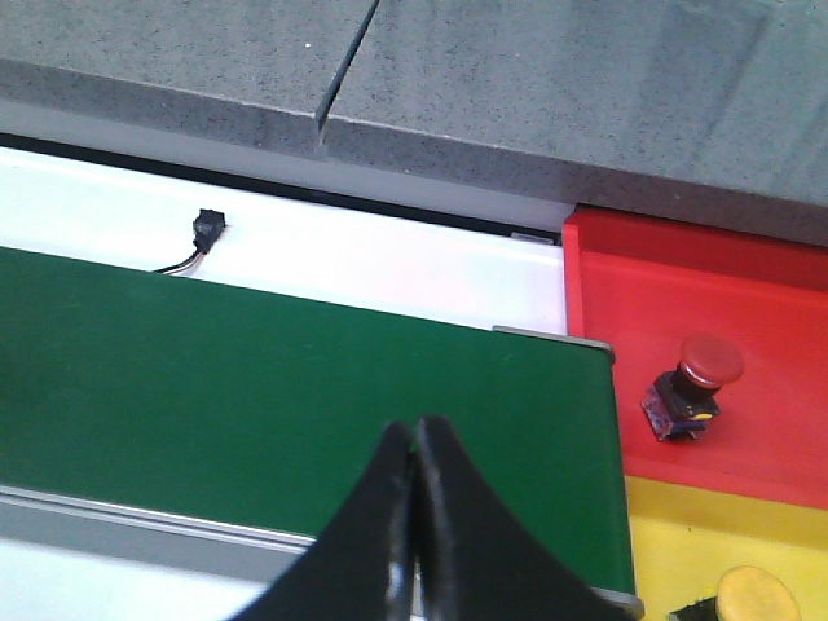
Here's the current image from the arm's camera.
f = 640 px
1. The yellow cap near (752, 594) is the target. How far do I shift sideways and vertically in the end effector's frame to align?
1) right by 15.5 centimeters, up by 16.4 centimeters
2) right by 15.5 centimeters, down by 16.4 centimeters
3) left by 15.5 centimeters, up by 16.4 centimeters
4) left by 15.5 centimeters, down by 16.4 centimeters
2
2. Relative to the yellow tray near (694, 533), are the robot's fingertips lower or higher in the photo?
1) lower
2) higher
2
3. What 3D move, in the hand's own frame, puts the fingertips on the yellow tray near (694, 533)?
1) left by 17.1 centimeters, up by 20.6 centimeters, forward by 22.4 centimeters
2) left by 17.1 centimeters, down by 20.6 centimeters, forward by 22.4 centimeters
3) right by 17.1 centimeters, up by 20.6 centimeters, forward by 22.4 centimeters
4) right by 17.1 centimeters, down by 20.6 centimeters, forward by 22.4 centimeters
4
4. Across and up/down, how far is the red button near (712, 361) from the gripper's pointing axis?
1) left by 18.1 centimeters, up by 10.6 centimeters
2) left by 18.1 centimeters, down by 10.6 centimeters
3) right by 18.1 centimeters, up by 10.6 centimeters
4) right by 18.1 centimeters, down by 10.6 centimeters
4
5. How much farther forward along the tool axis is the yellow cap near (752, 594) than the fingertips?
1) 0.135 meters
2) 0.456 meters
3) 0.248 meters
1
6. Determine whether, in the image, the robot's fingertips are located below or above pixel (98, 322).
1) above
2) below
2
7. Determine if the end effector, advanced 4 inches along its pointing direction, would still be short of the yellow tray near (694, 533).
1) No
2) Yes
2
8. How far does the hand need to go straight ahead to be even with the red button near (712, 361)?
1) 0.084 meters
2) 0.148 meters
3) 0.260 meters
3
